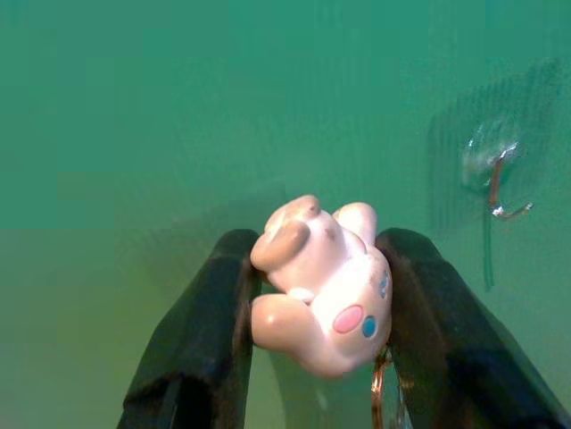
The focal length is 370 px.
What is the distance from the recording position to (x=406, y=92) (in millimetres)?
107

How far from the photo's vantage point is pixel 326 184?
0.370ft

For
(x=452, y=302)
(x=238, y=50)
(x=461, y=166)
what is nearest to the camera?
(x=452, y=302)

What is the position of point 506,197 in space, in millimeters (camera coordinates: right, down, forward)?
(80, -6, 133)

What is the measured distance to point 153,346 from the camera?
64mm

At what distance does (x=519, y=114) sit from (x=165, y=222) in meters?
0.119

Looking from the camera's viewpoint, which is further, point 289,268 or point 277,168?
point 277,168

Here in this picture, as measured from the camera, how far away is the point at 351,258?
0.081 m

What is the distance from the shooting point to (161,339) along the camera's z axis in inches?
2.51

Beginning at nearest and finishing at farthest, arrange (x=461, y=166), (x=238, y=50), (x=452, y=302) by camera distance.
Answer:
1. (x=452, y=302)
2. (x=238, y=50)
3. (x=461, y=166)

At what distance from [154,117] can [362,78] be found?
0.058 meters

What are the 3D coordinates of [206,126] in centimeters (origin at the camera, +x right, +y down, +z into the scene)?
(-2.3, -2.4, 10.0)

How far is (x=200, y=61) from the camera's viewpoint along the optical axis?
0.092 m

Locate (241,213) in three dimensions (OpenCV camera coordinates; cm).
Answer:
(-1.4, 0.0, 11.1)

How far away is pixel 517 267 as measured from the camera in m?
0.155

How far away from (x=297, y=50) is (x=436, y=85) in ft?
0.143

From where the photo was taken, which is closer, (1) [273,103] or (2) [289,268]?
(2) [289,268]

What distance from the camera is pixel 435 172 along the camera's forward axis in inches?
4.73

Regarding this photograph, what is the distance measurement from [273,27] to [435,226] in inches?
3.38

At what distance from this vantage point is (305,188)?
0.112 metres

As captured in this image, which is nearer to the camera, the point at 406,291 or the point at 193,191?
the point at 406,291

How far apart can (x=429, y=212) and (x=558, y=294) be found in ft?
0.341

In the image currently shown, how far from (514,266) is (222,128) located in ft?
0.440
